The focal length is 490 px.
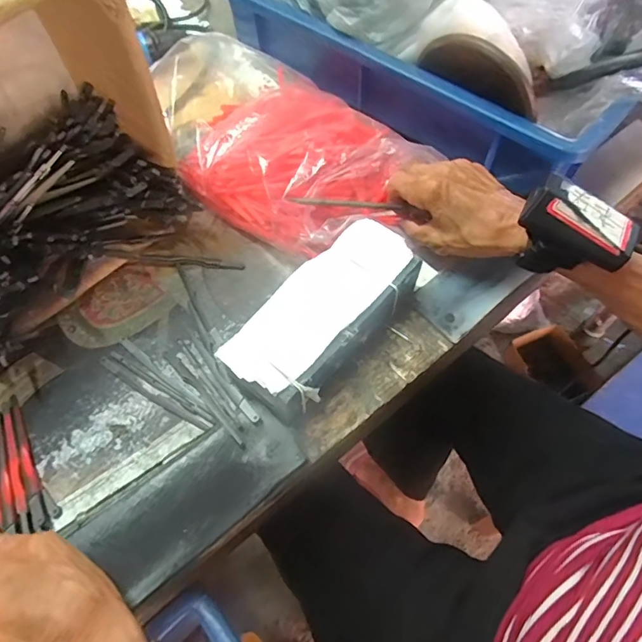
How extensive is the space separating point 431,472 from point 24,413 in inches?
23.18

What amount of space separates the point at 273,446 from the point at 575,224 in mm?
234

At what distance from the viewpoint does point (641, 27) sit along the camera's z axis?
47.5 centimetres

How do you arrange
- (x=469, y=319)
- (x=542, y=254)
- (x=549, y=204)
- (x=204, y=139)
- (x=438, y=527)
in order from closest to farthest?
(x=549, y=204)
(x=542, y=254)
(x=469, y=319)
(x=204, y=139)
(x=438, y=527)

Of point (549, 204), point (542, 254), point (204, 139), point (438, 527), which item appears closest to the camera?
point (549, 204)

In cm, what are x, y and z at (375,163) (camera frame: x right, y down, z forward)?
(4.4, -12.6, 39.4)

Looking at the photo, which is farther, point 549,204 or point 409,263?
point 409,263

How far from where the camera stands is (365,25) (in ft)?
1.451

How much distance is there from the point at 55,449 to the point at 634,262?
16.29 inches

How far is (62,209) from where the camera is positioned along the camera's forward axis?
37.0 centimetres

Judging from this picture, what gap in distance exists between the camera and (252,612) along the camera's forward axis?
827 millimetres

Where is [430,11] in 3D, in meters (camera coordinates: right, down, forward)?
(0.089, -0.253, 0.399)

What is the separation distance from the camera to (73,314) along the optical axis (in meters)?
0.388

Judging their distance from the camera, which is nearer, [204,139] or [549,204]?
[549,204]

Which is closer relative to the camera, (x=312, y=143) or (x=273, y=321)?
(x=273, y=321)

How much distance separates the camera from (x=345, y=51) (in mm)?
452

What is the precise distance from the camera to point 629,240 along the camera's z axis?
0.990ft

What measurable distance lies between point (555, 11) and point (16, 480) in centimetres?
53.2

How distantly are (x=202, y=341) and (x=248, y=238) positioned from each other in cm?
10.5

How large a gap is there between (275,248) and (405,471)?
504mm

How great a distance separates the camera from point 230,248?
0.422 m

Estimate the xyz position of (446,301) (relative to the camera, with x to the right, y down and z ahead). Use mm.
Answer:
(100, -15, 389)

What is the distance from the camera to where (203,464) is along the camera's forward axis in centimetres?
31.7
